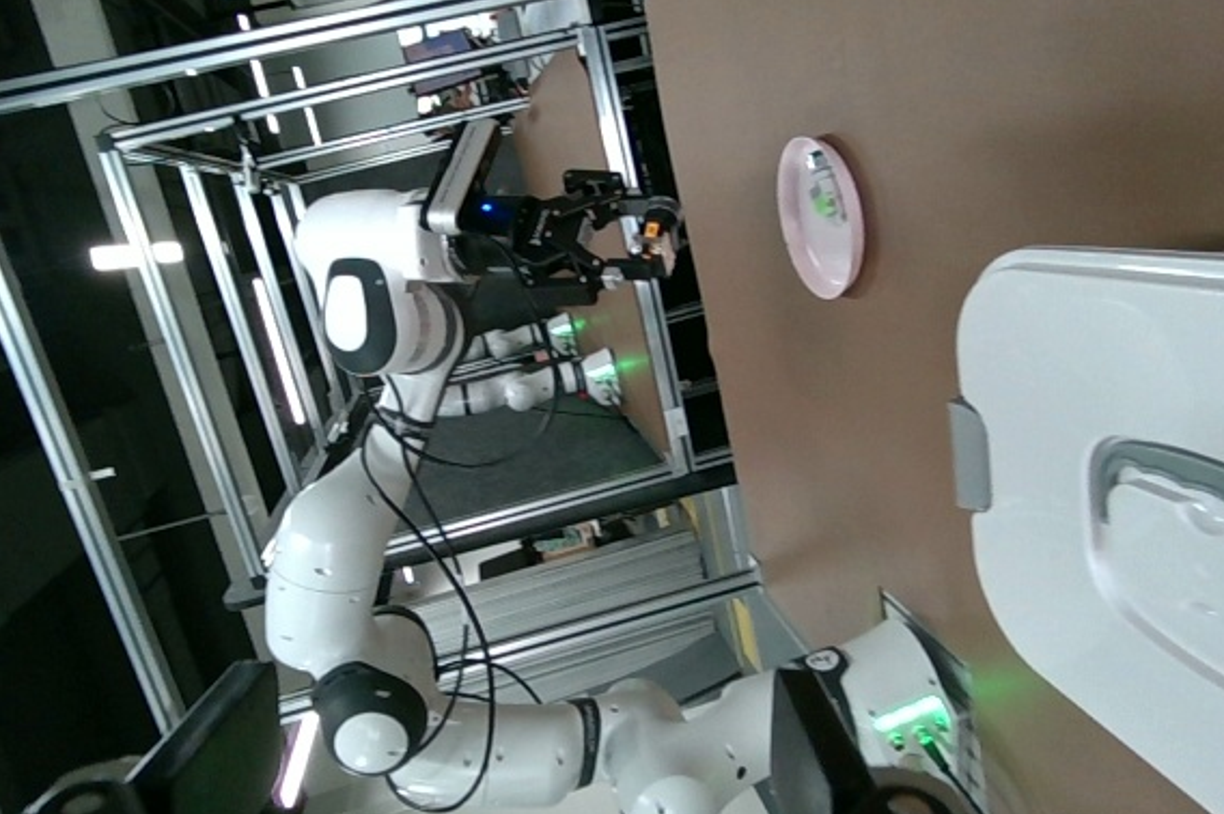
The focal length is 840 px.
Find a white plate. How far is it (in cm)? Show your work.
Position in the image: (815, 190)
Edge pixels: (809, 137), (832, 297)
Size in the image = √((832 - 809)² + (297 - 137)²) = 162 px
Actual size ≈ 18.0 cm
Depth = focal length · actual size / size in the image = 840 · 18.0 / 162 = 93.3 cm
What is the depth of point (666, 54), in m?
1.381
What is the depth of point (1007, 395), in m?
0.427
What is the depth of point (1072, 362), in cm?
37.0
